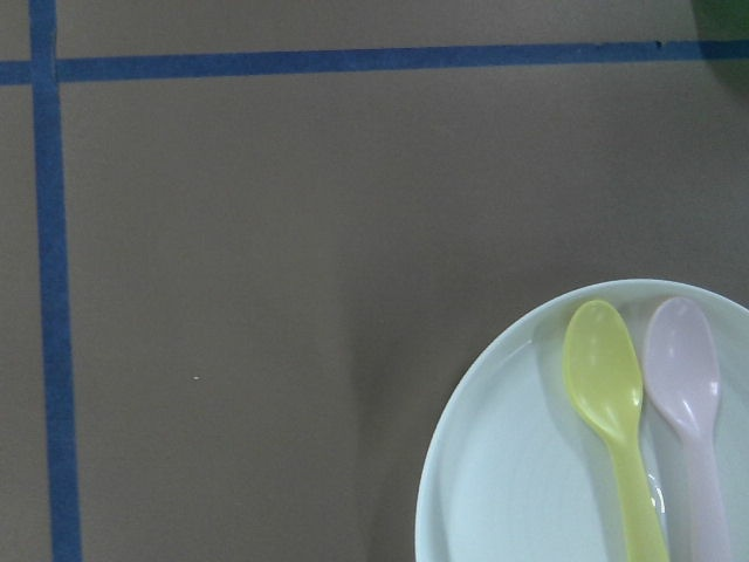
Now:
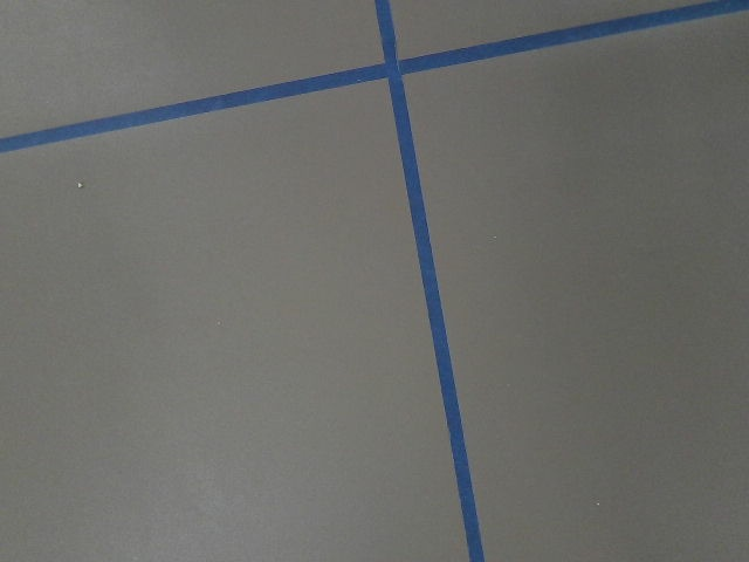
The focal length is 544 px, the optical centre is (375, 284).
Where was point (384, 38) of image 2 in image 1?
[34, 18]
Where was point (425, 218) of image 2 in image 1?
[70, 336]
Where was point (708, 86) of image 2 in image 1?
[551, 163]
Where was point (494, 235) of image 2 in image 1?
[198, 376]
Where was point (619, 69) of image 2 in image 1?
[422, 122]
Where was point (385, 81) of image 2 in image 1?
[28, 89]
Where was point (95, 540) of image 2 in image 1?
out of view
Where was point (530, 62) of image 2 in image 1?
[283, 92]
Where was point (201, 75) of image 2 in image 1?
out of view
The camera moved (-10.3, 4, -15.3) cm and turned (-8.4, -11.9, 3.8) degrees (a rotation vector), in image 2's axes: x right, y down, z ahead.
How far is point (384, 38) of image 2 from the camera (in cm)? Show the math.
Match in image 1: (34, 18)
Lens distortion: small
Without the rotation = (34, 18) rotated by (8.4, 11.9, -3.8) degrees = (137, -34)
Parallax in x = 137 − 384 = -247 px
Pixels from centre = 137 − 375 = -238 px
Depth = (focal length × move right − pixels from centre × move ahead) ÷ parallax = (544 × (-10.3) − (-238) × (-15.3)) ÷ (-247) = (-5603.2 − 3641.4) ÷ (-247) = -9244.6 ÷ (-247) = 37.4 cm
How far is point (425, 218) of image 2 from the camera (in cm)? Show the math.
Match in image 1: (70, 336)
Lens distortion: small
Without the rotation = (70, 336) rotated by (8.4, 11.9, -3.8) degrees = (207, 270)
Parallax in x = 207 − 425 = -218 px
Pixels from centre = 207 − 375 = -168 px
Depth = (focal length × move right − pixels from centre × move ahead) ÷ parallax = (544 × (-10.3) − (-168) × (-15.3)) ÷ (-218) = (-5603.2 − 2570.4) ÷ (-218) = -8173.6 ÷ (-218) = 37.5 cm
